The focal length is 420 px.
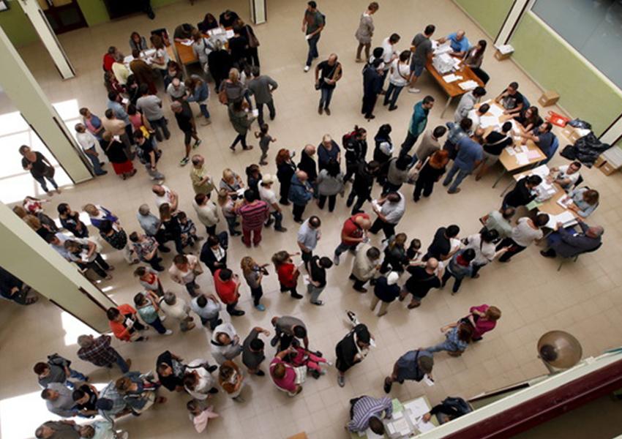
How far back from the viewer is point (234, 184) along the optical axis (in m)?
6.64

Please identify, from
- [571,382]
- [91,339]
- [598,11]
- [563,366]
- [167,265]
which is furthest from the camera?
[598,11]

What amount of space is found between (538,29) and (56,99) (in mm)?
10597

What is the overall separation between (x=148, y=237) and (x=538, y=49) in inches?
356

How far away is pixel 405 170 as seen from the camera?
6773 mm

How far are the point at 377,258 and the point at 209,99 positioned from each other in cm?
566

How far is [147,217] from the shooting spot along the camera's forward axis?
6.14 meters

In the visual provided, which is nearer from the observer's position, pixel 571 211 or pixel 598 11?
pixel 571 211

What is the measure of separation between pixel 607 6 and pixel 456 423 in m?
9.20

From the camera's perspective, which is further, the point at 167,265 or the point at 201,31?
the point at 201,31

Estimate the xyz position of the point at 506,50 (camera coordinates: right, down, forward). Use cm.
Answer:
(462, -398, 987)

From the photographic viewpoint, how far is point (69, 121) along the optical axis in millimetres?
8688

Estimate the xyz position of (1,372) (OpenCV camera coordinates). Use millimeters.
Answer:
(-4475, 2208, 6051)

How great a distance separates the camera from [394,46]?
10.2 m

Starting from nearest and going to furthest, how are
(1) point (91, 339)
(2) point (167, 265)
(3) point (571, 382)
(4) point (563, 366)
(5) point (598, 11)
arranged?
(3) point (571, 382) → (4) point (563, 366) → (1) point (91, 339) → (2) point (167, 265) → (5) point (598, 11)

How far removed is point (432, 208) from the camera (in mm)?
7789

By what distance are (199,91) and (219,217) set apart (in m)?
2.57

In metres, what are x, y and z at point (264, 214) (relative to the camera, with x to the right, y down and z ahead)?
(-0.72, -0.07, 6.44)

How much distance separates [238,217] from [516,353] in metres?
4.92

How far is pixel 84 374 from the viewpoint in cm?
601

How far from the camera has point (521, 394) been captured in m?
2.76

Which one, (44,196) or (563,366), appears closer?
(563,366)

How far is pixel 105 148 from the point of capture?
727cm
